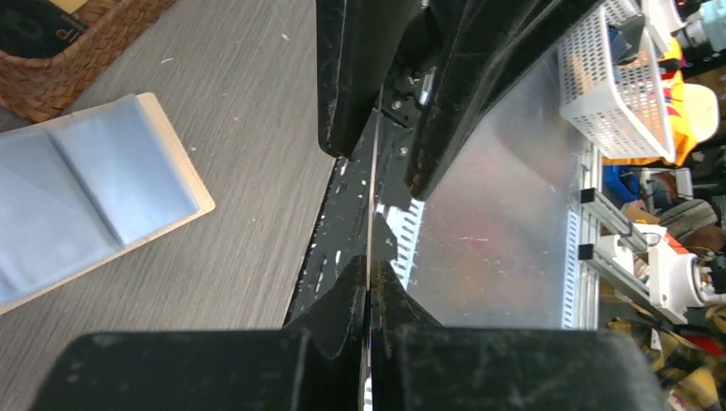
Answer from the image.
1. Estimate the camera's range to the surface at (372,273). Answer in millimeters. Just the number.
122
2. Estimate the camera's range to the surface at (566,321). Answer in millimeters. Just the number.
648
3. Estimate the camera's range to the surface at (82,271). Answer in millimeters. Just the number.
278
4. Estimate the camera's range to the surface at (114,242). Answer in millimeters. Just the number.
293
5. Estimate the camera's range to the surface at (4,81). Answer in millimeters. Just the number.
238
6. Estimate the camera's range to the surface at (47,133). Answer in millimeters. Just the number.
279
